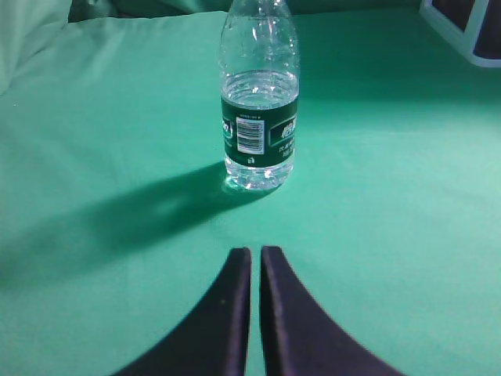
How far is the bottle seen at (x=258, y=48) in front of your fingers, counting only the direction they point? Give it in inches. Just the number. 6.7
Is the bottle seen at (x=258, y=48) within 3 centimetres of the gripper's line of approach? No.
